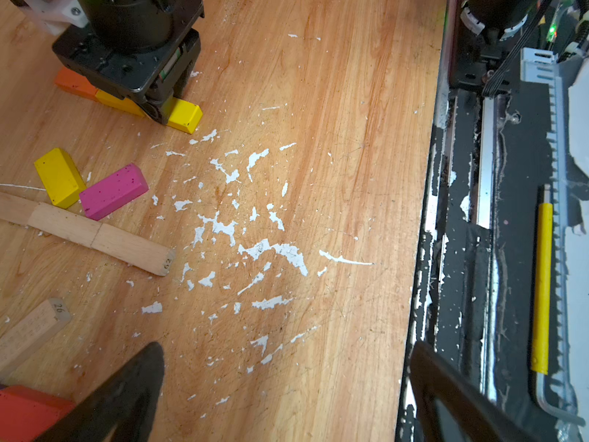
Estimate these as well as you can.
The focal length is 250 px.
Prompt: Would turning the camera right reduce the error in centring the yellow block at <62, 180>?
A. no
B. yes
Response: A. no

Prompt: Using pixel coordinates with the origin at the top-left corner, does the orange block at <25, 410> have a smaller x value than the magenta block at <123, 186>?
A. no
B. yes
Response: B. yes

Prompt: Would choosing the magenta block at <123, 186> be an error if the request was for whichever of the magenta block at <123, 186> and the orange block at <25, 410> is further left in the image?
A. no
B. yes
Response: B. yes

